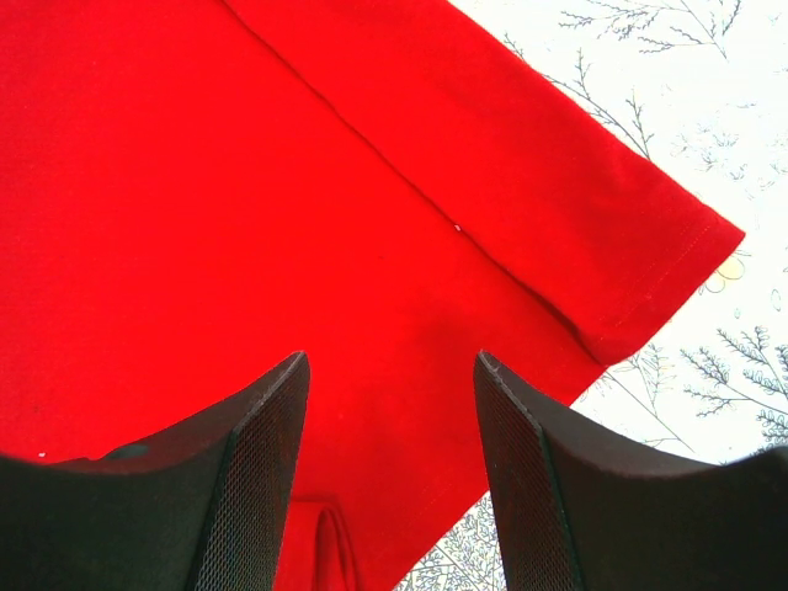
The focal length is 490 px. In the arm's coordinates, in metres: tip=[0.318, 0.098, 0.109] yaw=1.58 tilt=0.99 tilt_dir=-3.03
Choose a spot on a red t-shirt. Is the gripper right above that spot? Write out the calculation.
Red t-shirt: pixel (244, 184)
Going straight down, the gripper lands at: (421, 360)
Offset right in the picture ≈ -0.098 m
Offset up in the picture ≈ 0.096 m
Picture right, in the arm's axes = (cos(yaw), sin(yaw)) = (cos(1.58), sin(1.58)) = (-0.009, 1.000)
Picture up, in the arm's axes = (-sin(yaw), cos(yaw)) = (-1.000, -0.009)
Move = offset right * picture right + offset up * picture up = -0.098 * (-0.009, 1.000) + 0.096 * (-1.000, -0.009) = (-0.095, -0.099) m
Target = tip + move = (0.318, 0.098) + (-0.095, -0.099) = (0.223, -0.001) m
Length of the move = sqrt((-0.095)^2 + (-0.099)^2) = 0.137 m
Lined up (within 0.02 m)? 0.137 >= 0.02, so no
